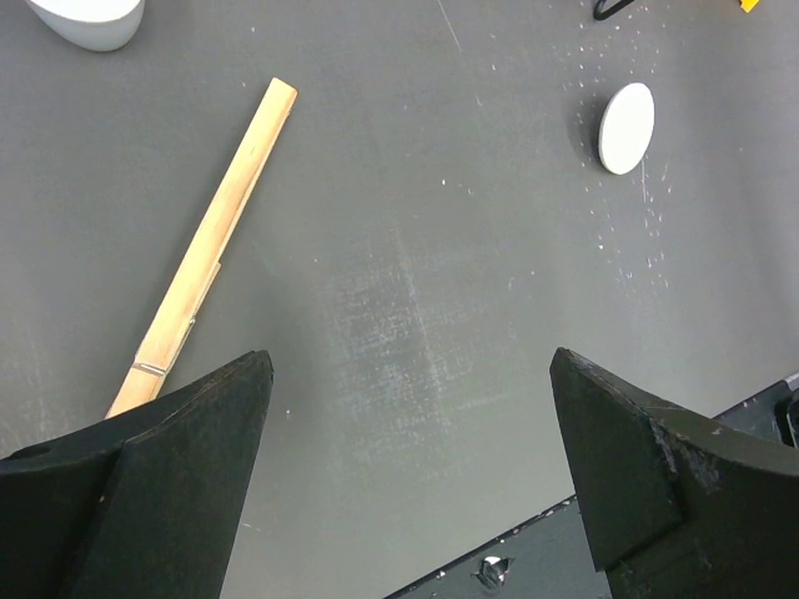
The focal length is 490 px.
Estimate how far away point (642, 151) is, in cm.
31.0
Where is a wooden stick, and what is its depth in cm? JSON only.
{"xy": [172, 321], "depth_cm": 19.3}
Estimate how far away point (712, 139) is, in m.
0.348
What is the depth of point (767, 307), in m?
0.359
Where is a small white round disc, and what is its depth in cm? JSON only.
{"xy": [628, 121], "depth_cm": 29.4}
